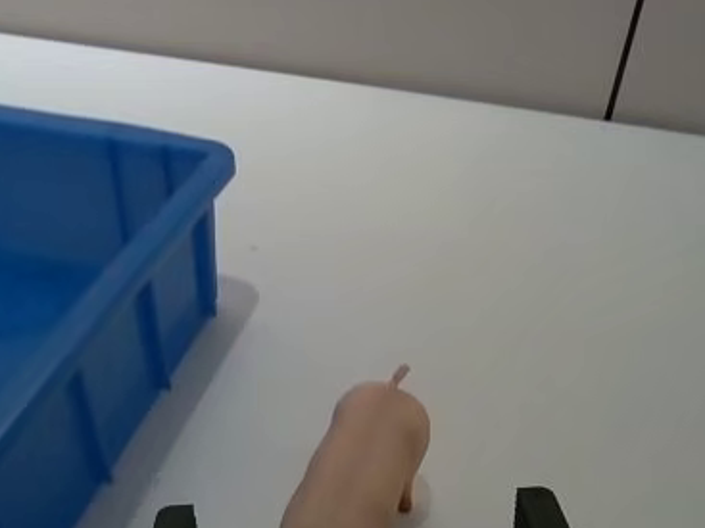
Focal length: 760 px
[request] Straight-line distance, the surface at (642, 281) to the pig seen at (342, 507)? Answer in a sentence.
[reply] distance from the surface at (642, 281) to the pig seen at (342, 507) is roughly 23.0 centimeters
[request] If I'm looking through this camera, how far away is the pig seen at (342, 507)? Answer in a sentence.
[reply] The estimated depth of the pig seen at (342, 507) from the camera is 19.4 centimeters.
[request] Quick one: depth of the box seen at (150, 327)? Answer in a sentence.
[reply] Relative to the camera, the box seen at (150, 327) sits at a depth of 26.1 centimeters.
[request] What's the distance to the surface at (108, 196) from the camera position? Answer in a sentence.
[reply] Measured from the camera, the surface at (108, 196) is 31.9 centimeters away.
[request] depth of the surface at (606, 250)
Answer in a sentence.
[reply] The surface at (606, 250) is at a depth of 38.6 centimeters.
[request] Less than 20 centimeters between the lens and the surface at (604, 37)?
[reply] Nope.
